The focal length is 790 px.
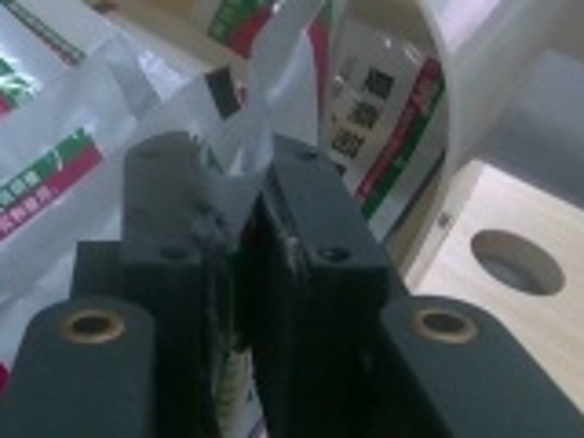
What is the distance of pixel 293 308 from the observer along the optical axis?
79 millimetres

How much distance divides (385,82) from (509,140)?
5.747 feet

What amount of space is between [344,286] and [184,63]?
0.448 feet

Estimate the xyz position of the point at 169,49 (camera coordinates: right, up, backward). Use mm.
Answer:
(-32, 45, -205)

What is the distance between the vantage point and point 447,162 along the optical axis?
142 mm

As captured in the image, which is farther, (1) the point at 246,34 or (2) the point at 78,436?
(1) the point at 246,34

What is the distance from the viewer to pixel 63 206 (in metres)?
0.125

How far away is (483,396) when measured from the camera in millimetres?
66

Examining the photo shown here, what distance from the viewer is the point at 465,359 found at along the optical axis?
0.070m

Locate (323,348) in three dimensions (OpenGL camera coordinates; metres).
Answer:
(0.003, -0.012, -0.080)

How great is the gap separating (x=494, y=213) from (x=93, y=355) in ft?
1.414

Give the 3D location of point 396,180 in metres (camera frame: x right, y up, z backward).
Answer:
(0.025, 0.010, -0.208)

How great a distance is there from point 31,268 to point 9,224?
16 millimetres

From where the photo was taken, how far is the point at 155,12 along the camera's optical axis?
0.216 m

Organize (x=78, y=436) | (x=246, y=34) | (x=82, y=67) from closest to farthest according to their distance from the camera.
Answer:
(x=78, y=436)
(x=82, y=67)
(x=246, y=34)

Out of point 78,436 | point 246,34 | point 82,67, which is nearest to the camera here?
point 78,436

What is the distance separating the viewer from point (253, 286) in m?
0.095

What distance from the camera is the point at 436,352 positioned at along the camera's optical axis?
0.071 meters

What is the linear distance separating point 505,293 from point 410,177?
9.14 inches

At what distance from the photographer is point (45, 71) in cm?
16.0

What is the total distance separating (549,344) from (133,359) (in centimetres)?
36.3

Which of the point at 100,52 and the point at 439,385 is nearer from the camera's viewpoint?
the point at 439,385
